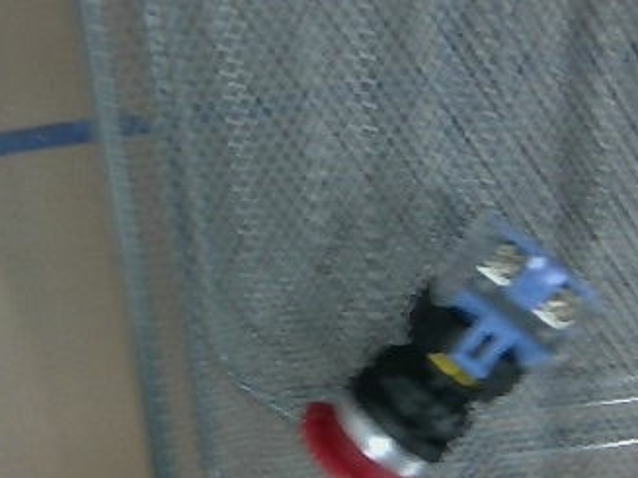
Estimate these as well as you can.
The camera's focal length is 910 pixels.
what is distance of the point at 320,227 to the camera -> Depth: 0.375 metres.
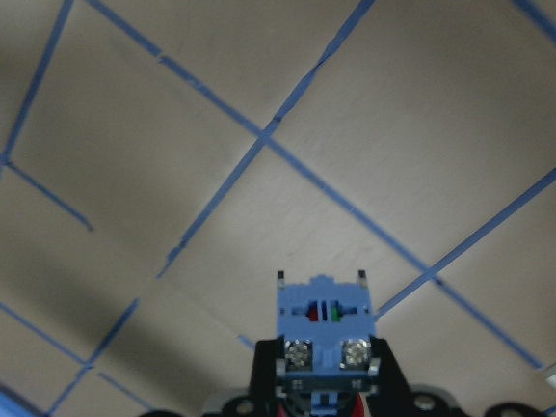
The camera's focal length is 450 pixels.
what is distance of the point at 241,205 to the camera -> Depth: 0.515 metres.
